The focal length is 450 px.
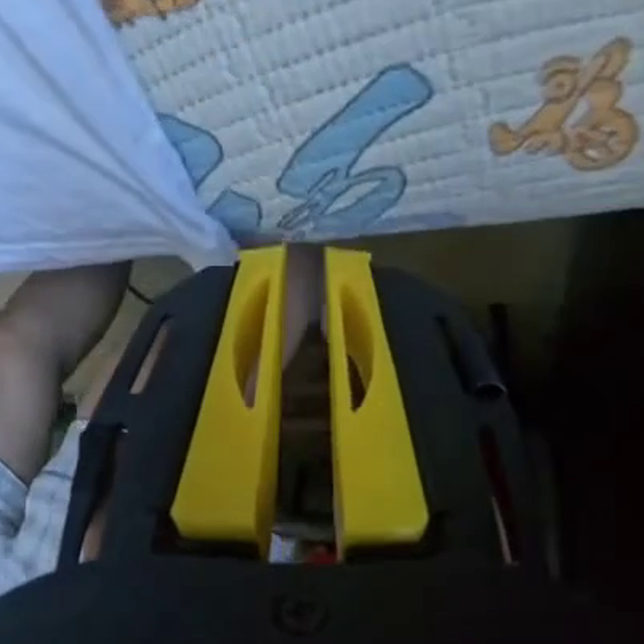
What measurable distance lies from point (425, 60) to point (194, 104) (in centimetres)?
7.7

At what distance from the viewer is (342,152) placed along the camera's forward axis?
146mm

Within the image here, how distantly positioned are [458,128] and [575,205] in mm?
67

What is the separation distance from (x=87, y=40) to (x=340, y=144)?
3.80 inches

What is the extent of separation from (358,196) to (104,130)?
10.1 centimetres

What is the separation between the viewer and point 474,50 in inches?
4.38

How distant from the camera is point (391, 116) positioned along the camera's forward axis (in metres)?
0.132

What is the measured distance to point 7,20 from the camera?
11.7 centimetres

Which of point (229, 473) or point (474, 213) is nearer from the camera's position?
point (229, 473)

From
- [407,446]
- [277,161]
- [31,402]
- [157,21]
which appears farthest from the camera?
[31,402]

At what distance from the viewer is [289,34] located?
0.375 ft

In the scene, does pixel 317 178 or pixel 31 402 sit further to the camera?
pixel 31 402

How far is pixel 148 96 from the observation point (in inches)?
5.33

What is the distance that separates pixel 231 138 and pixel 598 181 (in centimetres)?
13.7

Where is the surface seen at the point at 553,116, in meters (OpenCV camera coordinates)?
(0.075, -0.064, 0.124)

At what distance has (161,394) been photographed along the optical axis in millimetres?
79

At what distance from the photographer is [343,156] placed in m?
0.147

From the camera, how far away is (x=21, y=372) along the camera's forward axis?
354mm

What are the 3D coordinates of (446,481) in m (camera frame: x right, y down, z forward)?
(0.019, 0.025, 0.068)

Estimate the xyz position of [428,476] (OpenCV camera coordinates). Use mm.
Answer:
(17, 25, 69)

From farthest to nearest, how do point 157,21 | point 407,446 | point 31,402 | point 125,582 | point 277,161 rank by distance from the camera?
point 31,402
point 277,161
point 157,21
point 407,446
point 125,582

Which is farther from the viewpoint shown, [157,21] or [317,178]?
[317,178]

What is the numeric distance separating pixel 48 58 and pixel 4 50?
0.025m
